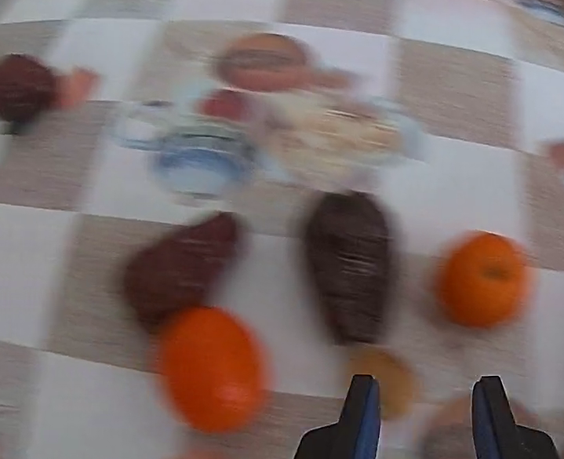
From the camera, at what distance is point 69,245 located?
0.20 m

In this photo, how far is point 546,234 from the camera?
0.19 metres

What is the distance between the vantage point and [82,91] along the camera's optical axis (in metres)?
0.23

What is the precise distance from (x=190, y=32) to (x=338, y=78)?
89 mm

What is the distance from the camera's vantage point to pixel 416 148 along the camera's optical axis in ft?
0.69

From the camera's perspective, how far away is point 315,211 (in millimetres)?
167

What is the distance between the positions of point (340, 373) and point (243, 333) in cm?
4.4

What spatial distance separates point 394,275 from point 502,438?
0.305 feet

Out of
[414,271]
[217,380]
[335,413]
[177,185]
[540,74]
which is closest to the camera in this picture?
[217,380]

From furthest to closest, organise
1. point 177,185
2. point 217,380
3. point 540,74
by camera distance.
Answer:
point 540,74 > point 177,185 > point 217,380

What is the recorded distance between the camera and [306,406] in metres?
0.16

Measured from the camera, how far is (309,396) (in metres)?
0.17

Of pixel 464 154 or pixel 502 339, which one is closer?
pixel 502 339

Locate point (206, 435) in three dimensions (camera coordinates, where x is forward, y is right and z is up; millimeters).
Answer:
(160, -30, -71)

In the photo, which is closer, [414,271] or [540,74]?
[414,271]

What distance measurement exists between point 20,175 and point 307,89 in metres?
0.15

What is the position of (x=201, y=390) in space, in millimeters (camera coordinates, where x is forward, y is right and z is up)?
(137, -26, -47)

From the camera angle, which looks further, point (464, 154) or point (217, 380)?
point (464, 154)

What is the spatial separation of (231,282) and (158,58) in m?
0.13

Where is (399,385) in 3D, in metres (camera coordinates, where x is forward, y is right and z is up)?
(0.147, 0.037, -0.051)

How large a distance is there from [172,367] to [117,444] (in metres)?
0.05

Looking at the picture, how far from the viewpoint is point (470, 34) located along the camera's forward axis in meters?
0.24

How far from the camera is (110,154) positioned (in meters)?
0.22
